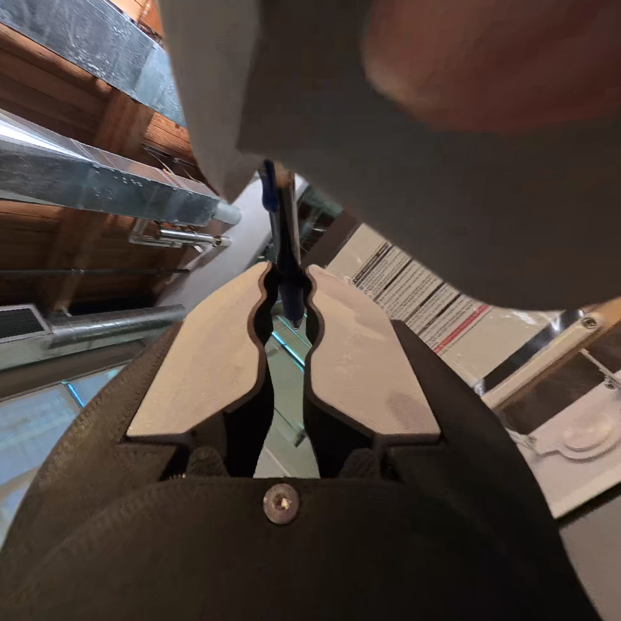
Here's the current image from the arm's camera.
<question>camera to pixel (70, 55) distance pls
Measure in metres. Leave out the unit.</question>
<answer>1.275</answer>
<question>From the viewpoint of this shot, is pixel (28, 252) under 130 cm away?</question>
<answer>no</answer>
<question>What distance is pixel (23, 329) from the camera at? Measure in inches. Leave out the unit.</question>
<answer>79.4</answer>
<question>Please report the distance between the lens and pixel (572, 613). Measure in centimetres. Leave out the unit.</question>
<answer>4.8</answer>
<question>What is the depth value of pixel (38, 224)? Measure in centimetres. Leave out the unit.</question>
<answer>227.7</answer>
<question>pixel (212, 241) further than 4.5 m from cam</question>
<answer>no</answer>
